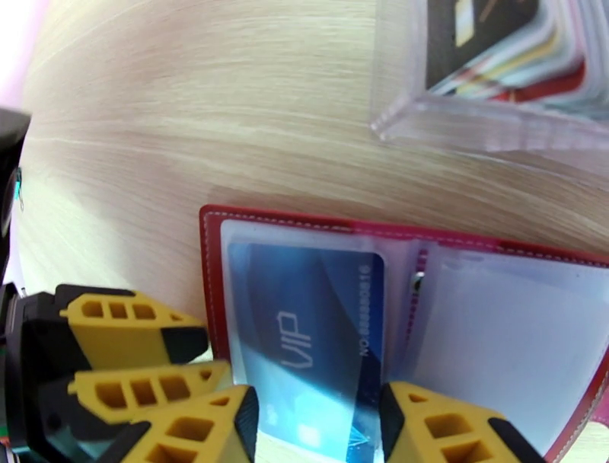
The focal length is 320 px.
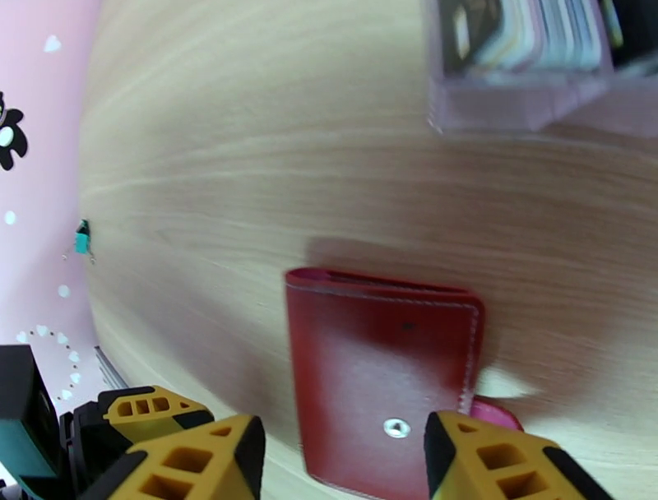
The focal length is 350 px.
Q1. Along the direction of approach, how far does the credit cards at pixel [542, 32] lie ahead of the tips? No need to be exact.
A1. Close to 4cm.

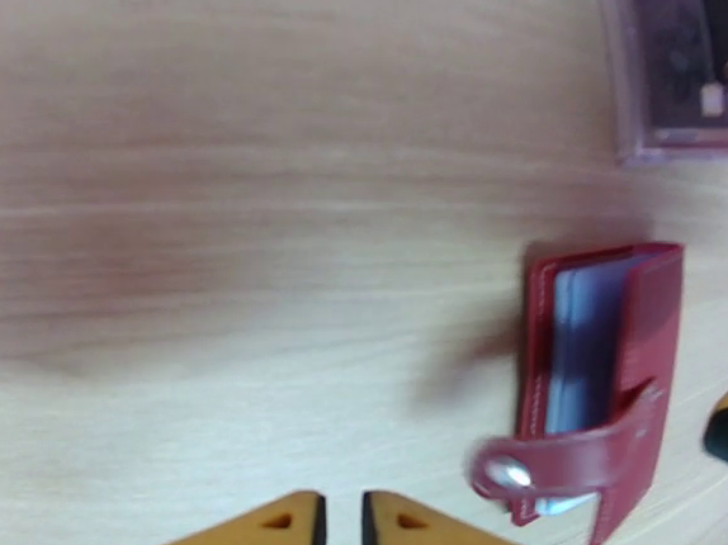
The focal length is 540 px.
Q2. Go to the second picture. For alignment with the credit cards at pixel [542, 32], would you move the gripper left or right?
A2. right

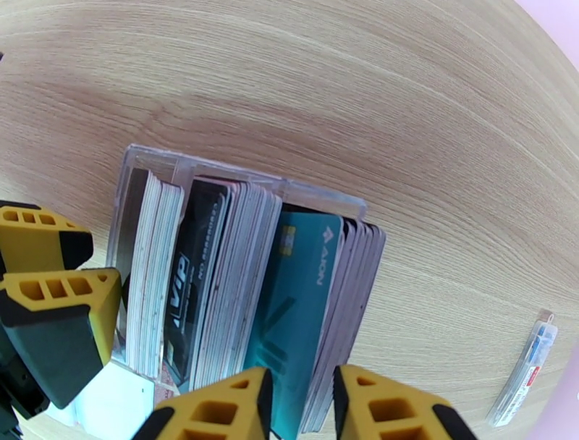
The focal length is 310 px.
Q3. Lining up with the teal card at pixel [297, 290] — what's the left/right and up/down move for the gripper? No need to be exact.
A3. 0cm to the left and 2cm up.

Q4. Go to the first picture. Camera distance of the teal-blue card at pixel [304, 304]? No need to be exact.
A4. Its depth is about 9cm.

